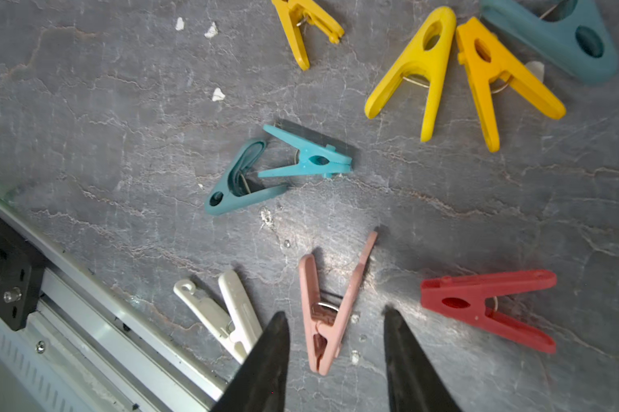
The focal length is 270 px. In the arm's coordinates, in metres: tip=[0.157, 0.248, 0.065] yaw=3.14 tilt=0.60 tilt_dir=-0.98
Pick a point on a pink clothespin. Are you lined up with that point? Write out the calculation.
Pink clothespin: at (326, 341)
Spot straight below the gripper: (370, 275)
Gap right in the picture ≈ -0.023 m
Gap up in the picture ≈ -0.035 m
Picture right, in the arm's axes = (cos(yaw), sin(yaw)) = (cos(3.14), sin(3.14)) = (-1.000, 0.002)
Picture up, in the arm's axes = (-sin(yaw), cos(yaw)) = (-0.002, -1.000)
Move = gap right · picture right + gap up · picture up = -0.023 · (-1.000, 0.002) + (-0.035) · (-0.002, -1.000) = (0.023, 0.035) m
Target = tip + move = (0.157, 0.248) + (0.023, 0.035) = (0.180, 0.283) m
Distance to move = √(0.023² + 0.035²) = 0.042 m
Lined up (within 0.02 m)? 0.042 ≥ 0.02, so no
